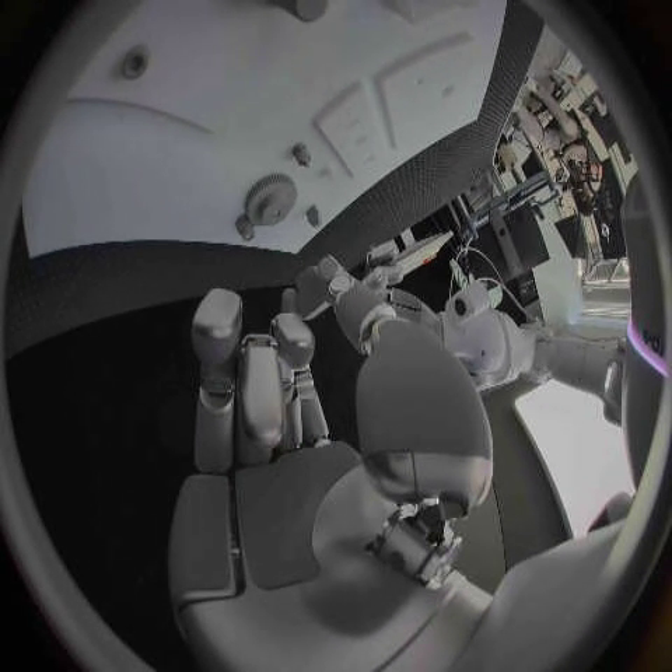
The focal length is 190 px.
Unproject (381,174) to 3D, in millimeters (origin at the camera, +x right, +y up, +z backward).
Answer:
(79, 200, -247)

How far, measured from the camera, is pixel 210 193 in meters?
0.135

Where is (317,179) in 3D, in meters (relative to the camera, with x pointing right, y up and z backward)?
(-0.017, 0.153, -0.203)

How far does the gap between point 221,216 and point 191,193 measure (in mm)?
49

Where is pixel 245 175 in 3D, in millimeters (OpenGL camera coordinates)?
(-81, 121, -143)

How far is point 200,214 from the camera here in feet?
0.485

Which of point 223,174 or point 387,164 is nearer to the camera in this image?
point 223,174

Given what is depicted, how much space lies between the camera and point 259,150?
12.8cm

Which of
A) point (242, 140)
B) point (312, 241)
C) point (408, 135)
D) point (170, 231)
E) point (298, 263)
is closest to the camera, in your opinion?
point (242, 140)

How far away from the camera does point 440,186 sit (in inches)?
14.83

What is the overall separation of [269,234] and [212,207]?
0.367ft

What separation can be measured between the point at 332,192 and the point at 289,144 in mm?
114

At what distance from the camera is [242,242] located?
0.775ft

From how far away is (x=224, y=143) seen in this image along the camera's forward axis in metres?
0.103

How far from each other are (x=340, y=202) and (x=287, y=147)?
15.1 cm

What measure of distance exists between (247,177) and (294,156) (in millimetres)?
48

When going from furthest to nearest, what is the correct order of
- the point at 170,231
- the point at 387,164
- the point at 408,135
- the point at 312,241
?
the point at 312,241 → the point at 387,164 → the point at 408,135 → the point at 170,231

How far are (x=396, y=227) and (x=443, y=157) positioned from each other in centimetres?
28.9

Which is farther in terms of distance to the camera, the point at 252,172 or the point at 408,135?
the point at 408,135

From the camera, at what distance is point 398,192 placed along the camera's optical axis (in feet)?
1.094

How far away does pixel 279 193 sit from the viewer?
17.3 centimetres

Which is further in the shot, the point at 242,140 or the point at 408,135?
the point at 408,135

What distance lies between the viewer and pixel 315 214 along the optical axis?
9.72 inches
